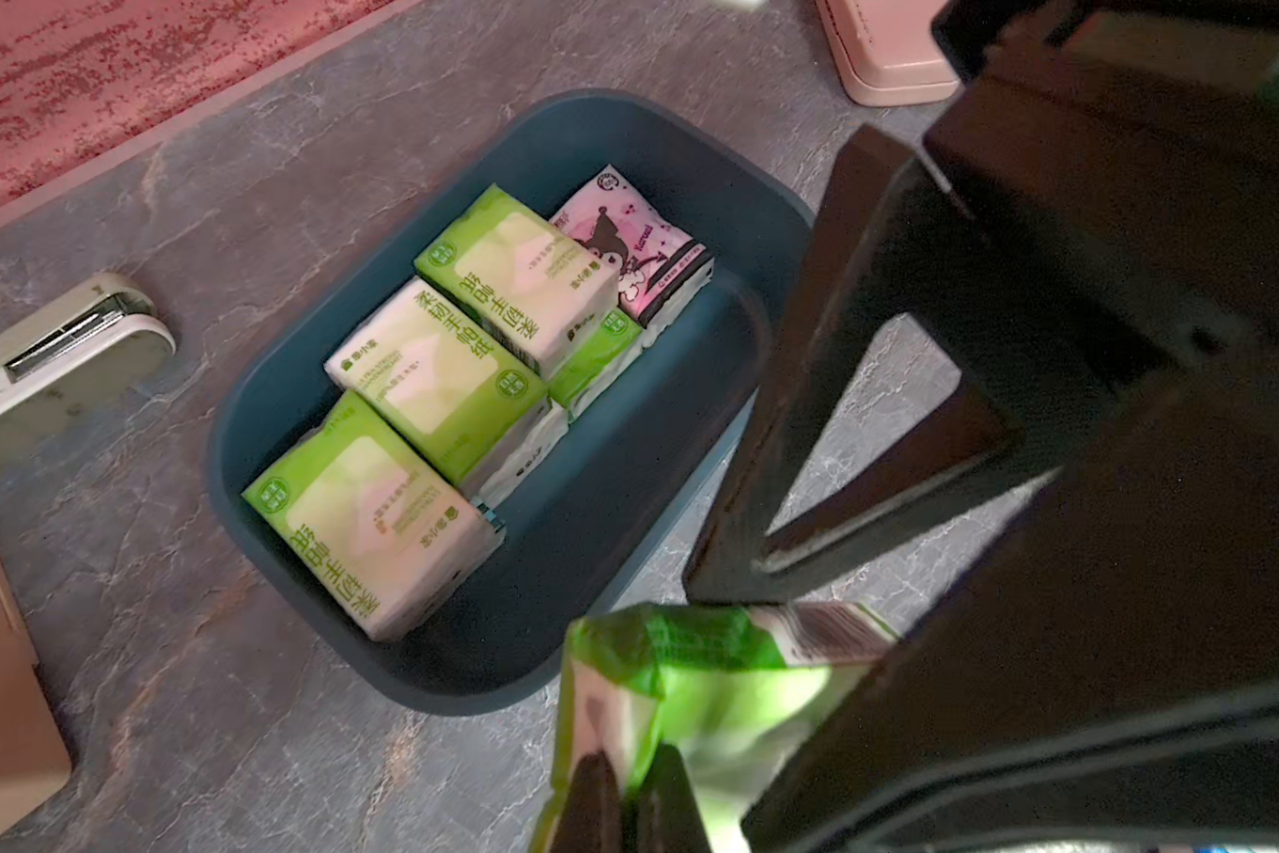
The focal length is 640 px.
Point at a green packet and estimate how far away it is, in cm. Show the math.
Location: (600, 362)
Edge pixels: (557, 402), (634, 322)
Apparent span = sqrt((634 - 557)**2 + (402 - 322)**2) = 111 px
Real span ~ 5.0 cm
Depth = focal length * real span / apparent span = 640 * 5.0 / 111 = 28.8 cm
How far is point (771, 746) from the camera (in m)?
0.10
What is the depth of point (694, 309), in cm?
33.0
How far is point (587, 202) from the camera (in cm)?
31.7
